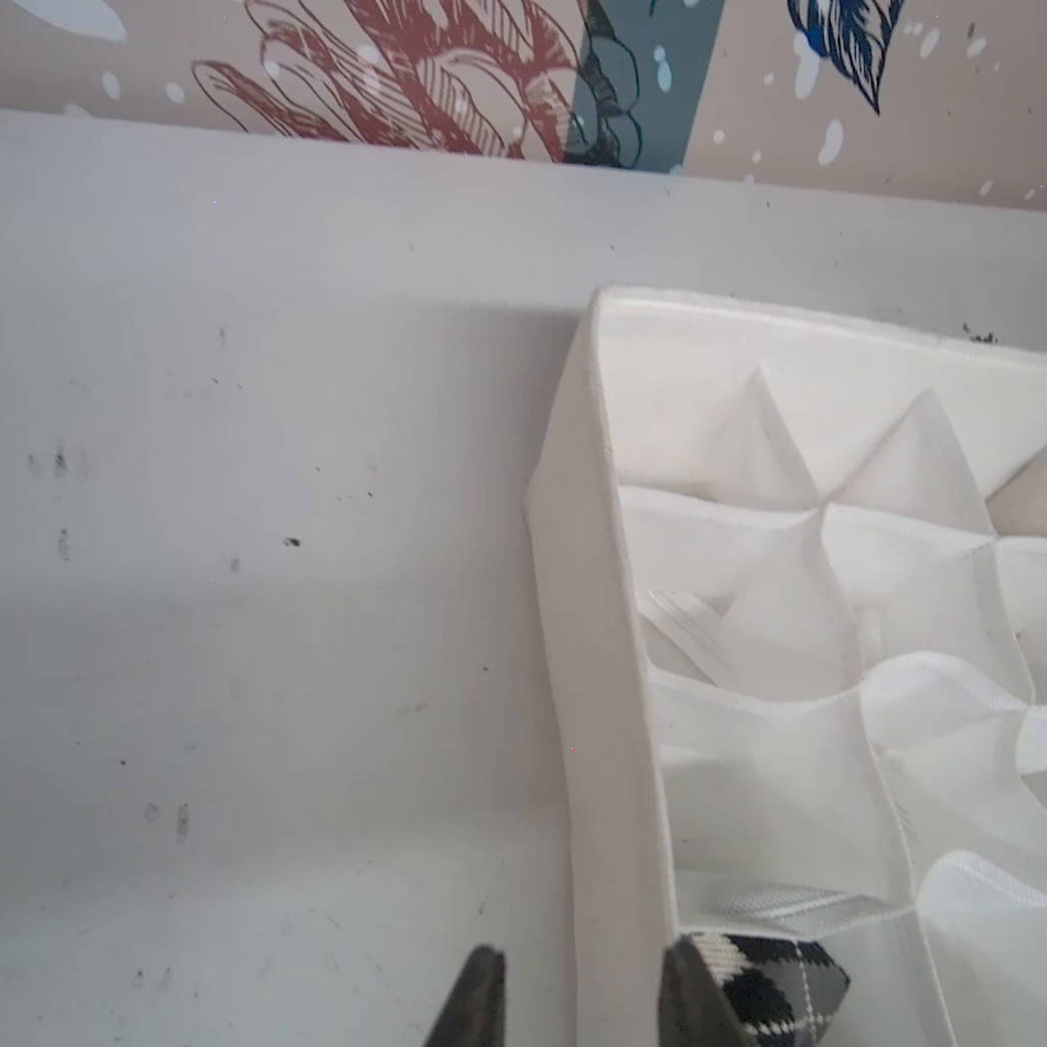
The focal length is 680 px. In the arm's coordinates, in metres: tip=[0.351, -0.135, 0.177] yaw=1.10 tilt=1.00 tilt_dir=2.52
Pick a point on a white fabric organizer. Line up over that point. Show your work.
White fabric organizer: pixel (1030, 714)
Going straight down, the gripper lands at: (463, 996)
Offset right in the picture ≈ 0.187 m
Offset up in the picture ≈ 0.080 m
Picture right, in the arm's axes = (cos(yaw), sin(yaw)) = (cos(1.10), sin(1.10)) = (0.454, 0.891)
Picture up, in the arm's axes = (-sin(yaw), cos(yaw)) = (-0.891, 0.454)
Move = offset right · picture right + offset up · picture up = 0.187 · (0.454, 0.891) + 0.080 · (-0.891, 0.454) = (0.014, 0.203) m
Goal = tip + move = (0.351, -0.135) + (0.014, 0.203) = (0.365, 0.068) m
Distance to move = √(0.014² + 0.203²) = 0.203 m
Lined up before the move (within 0.02 m)? 0.203 ≥ 0.02, so no
